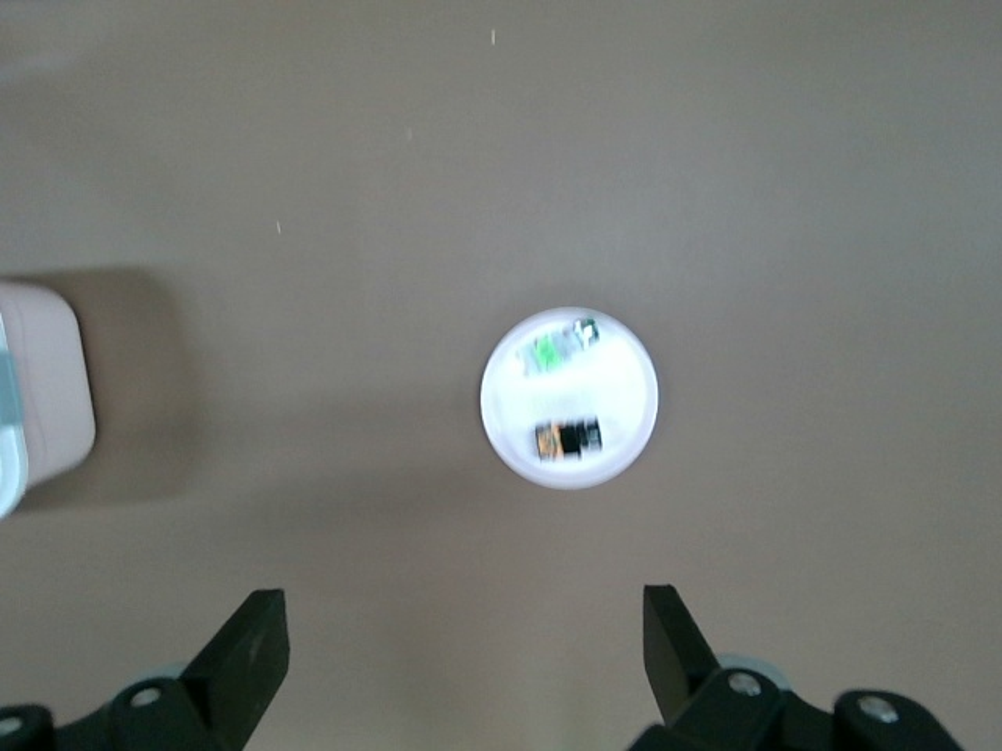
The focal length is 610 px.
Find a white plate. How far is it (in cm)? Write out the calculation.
Location: (606, 382)
Edge pixels: (569, 309), (569, 488)
Size in pixels = 488 - 309 = 179 px
Physical size ≈ 19.0 cm
Distance from the camera = focal length * physical size / size in pixels = 610 * 19.0 / 179 = 64.7 cm
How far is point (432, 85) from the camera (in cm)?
61.9
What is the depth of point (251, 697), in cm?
13.1
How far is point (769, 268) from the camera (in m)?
0.632
